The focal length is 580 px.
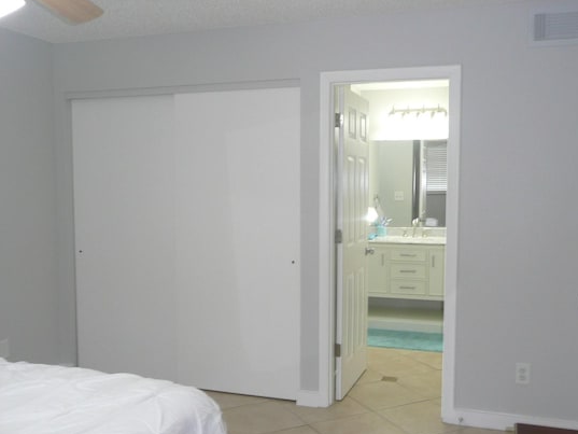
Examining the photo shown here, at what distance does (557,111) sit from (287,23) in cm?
163

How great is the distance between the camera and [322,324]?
11.7ft

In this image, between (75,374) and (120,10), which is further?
(120,10)

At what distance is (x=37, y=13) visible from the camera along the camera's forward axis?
341 centimetres

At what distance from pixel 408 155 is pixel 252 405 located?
314cm

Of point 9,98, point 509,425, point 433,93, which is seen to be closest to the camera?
point 509,425

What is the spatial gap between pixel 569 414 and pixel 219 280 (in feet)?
7.26

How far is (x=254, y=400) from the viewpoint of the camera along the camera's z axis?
371cm

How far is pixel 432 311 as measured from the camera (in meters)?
5.77

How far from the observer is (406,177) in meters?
5.80

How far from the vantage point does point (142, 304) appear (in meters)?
4.07

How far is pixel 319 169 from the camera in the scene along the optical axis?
3.52m

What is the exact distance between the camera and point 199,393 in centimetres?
219

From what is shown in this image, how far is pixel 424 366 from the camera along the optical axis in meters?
4.38

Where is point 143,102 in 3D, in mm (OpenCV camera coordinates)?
(-988, -776, 3999)

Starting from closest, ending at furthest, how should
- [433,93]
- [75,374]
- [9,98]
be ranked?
[75,374], [9,98], [433,93]

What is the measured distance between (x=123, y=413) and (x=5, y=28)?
2.87 metres

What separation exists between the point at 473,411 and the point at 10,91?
3.46 meters

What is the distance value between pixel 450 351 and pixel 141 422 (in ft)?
6.61

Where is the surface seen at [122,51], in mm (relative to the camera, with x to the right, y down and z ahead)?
(-1118, -1112, 3951)

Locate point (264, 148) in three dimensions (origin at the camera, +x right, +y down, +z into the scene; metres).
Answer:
(-0.15, -0.43, 3.67)

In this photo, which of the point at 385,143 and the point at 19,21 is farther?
the point at 385,143
